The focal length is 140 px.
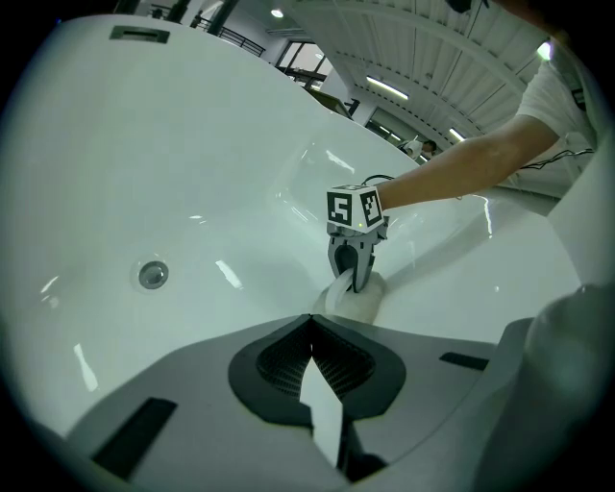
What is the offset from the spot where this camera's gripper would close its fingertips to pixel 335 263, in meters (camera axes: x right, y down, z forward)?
(0.052, -0.014, 0.201)

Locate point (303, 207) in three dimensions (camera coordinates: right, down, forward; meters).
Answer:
(-0.023, -0.170, 0.626)

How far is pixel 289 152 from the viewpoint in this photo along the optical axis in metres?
0.51

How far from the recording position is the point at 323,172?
1.969 feet

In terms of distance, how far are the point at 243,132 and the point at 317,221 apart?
0.43 meters

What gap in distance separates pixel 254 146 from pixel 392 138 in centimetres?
629.4

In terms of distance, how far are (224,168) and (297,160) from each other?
32.8cm

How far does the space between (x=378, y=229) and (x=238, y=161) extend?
1.358 ft

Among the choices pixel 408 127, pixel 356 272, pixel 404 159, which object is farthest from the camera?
pixel 408 127

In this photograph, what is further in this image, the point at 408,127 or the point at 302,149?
the point at 408,127

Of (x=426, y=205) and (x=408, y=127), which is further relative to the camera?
(x=408, y=127)

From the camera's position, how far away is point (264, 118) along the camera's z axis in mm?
344

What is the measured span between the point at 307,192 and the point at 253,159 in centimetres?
28.2

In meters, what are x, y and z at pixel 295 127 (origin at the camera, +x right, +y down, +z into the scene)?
(-0.049, -0.446, 0.458)

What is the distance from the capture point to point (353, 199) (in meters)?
0.21

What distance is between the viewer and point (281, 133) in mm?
426

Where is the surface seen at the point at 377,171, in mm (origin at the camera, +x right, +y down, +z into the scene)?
(294, -318, 550)

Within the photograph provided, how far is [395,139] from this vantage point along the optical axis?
13.862ft

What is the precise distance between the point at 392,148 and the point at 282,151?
0.46 metres

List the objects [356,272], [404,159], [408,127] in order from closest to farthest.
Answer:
[356,272]
[404,159]
[408,127]

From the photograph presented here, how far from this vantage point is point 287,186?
611mm

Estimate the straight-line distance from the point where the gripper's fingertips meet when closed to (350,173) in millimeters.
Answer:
623

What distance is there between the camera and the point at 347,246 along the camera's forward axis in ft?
0.93

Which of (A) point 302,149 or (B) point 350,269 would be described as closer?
(B) point 350,269

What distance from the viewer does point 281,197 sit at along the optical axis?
0.59 meters
